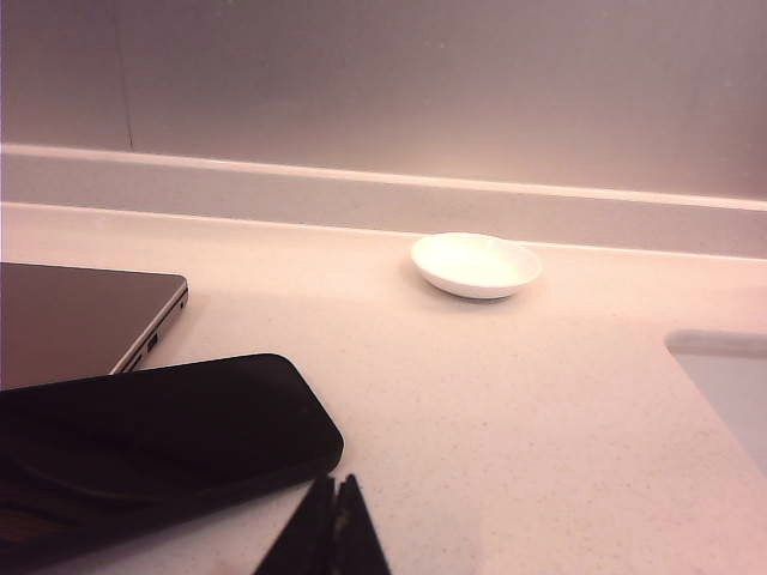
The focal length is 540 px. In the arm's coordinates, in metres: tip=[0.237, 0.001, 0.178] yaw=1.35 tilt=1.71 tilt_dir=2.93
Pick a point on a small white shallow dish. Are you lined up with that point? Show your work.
Small white shallow dish: at (475, 264)
Where the gripper would land if lowered straight down: below the image
Offset right in the image ≈ 0.079 m
Offset up in the image ≈ 0.349 m
Image right, in the arm's axes = (cos(yaw), sin(yaw)) = (cos(1.35), sin(1.35)) = (0.219, 0.976)
Image up, in the arm's axes = (-sin(yaw), cos(yaw)) = (-0.976, 0.219)
Move = offset right · image right + offset up · image up = 0.079 · (0.219, 0.976) + 0.349 · (-0.976, 0.219) = (-0.323, 0.154) m
Target = tip + move = (0.237, 0.001) + (-0.323, 0.154) = (-0.086, 0.155) m
Length of the move = √((-0.323)² + 0.154²) = 0.358 m
Lined up (within 0.02 m)? 0.358 ≥ 0.02, so no
